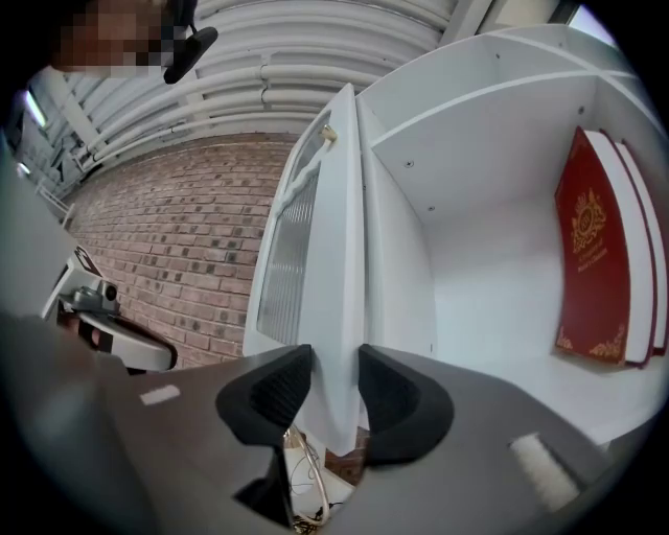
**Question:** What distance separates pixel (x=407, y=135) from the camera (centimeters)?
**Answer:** 16 centimeters

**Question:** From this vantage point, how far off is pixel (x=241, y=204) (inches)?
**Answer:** 26 inches

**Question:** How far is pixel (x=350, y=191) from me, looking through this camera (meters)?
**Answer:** 0.13 meters

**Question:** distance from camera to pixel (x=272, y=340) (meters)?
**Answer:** 0.17 meters

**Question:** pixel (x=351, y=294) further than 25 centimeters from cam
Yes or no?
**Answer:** no

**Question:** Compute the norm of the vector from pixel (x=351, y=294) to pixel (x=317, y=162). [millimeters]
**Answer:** 189 millimeters

